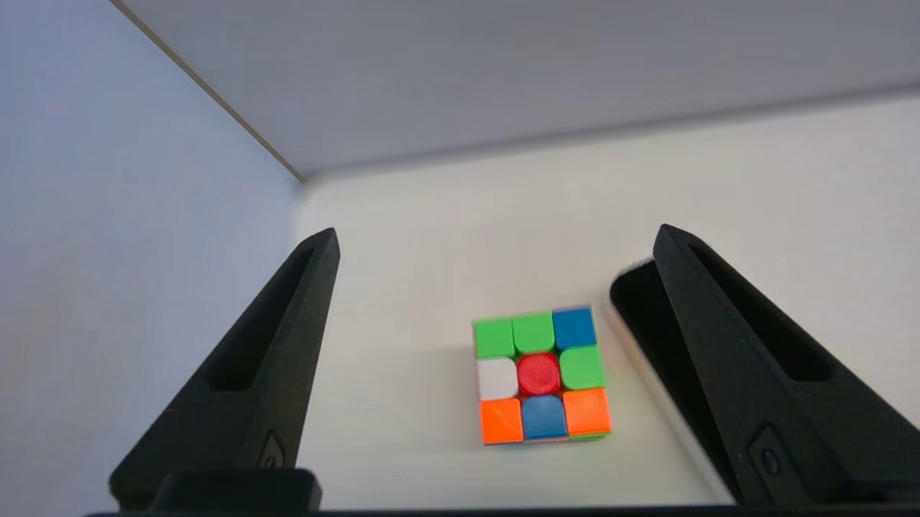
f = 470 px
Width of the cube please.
~58mm
